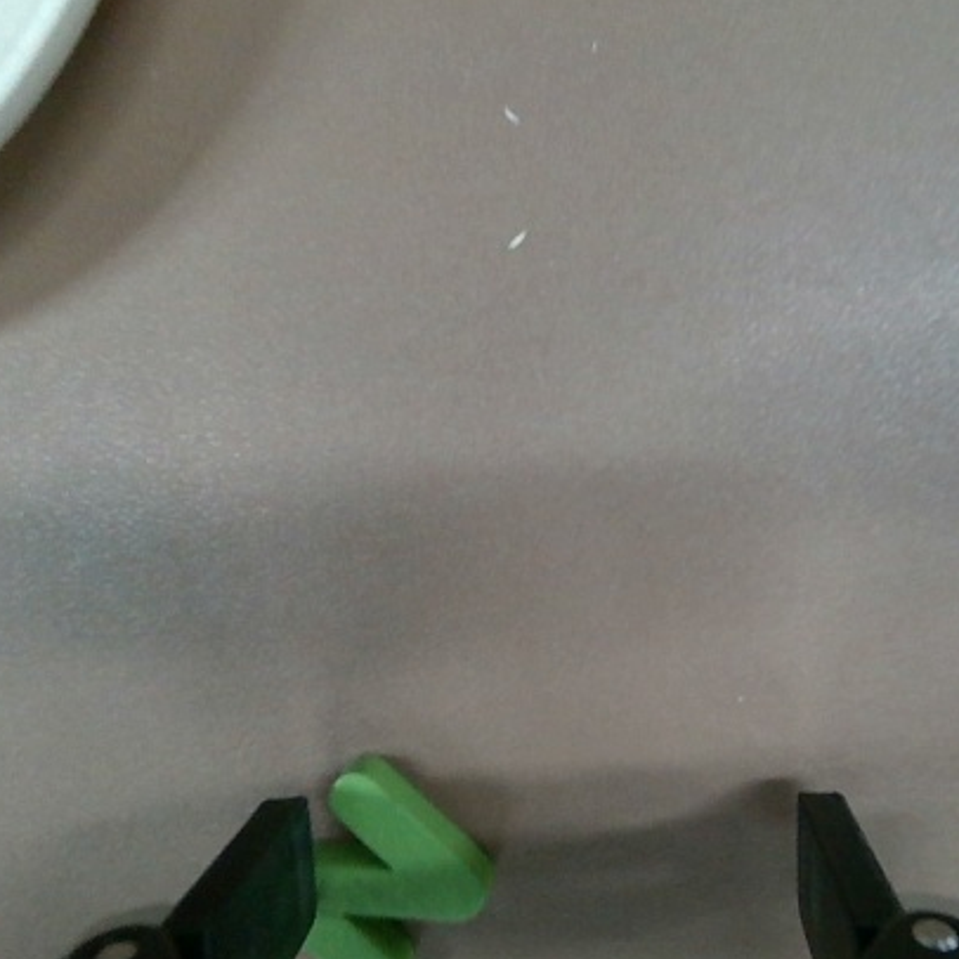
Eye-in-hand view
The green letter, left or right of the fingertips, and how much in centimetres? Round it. left 3
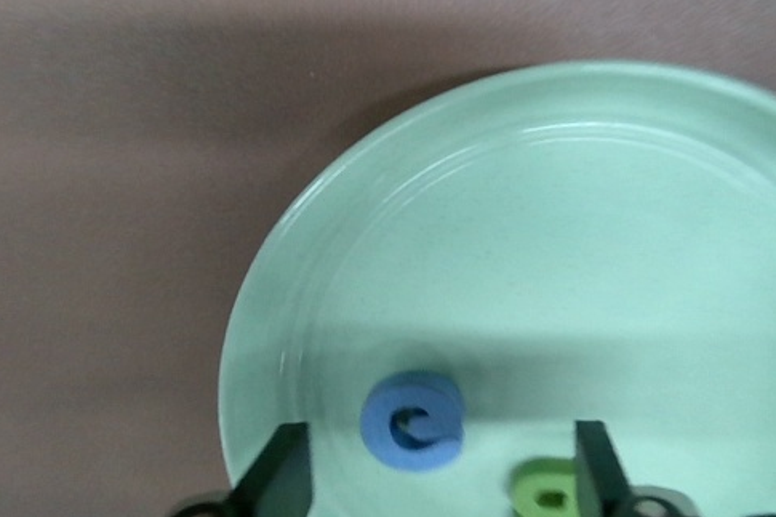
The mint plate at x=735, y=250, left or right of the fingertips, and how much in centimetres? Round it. right 8
